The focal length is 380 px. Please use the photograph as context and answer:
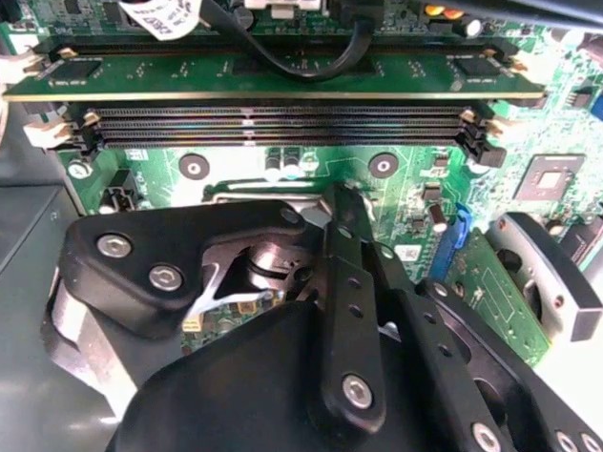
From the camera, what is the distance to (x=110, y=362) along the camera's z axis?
6.7 centimetres

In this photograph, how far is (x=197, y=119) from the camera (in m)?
0.132

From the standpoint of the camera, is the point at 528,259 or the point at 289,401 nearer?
the point at 289,401

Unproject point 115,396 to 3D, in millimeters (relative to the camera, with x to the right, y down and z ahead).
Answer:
(-33, 30, 67)

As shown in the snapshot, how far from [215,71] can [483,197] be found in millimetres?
129

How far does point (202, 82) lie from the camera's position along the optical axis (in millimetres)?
97

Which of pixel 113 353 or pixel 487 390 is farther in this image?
pixel 487 390

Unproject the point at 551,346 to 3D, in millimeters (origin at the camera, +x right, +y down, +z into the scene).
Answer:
(79, 38, 118)

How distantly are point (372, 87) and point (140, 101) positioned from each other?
7.9cm

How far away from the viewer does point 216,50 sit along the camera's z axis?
114 millimetres

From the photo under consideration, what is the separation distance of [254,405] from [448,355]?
0.046 metres

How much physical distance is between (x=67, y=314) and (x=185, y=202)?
0.095 m

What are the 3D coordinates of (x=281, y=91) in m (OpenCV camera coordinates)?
(-0.005, -0.034, 0.094)

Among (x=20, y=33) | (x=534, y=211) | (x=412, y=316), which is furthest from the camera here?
(x=534, y=211)

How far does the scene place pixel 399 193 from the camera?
0.166m

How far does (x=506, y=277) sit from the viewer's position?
0.138 meters

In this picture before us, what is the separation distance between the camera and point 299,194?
0.536 feet

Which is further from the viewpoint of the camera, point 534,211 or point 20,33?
point 534,211

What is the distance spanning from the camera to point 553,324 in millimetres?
120

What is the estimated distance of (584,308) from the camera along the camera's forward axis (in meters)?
0.113

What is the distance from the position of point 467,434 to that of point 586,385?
221 millimetres

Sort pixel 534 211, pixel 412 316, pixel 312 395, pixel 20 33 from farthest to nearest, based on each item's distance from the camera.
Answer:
pixel 534 211, pixel 20 33, pixel 412 316, pixel 312 395
